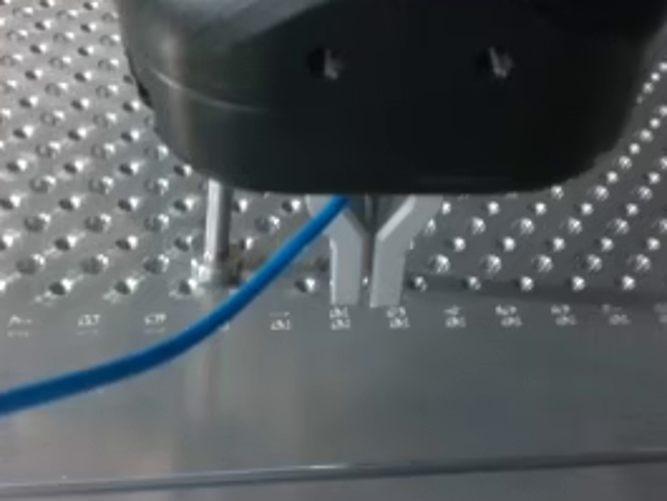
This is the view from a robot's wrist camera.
Prompt: How far from the camera would you say the thin post seen at (217, 235) is in inches? Leave out the unit.
Response: 9.7

Prompt: Nearer to camera: the surface at (482, 318), or the surface at (99, 99)?
Response: surface at (482, 318)

Prompt: how much farther is the surface at (61, 91) compared to the surface at (13, 436)
Give it in inches. Leave out the unit.
Response: 4.5

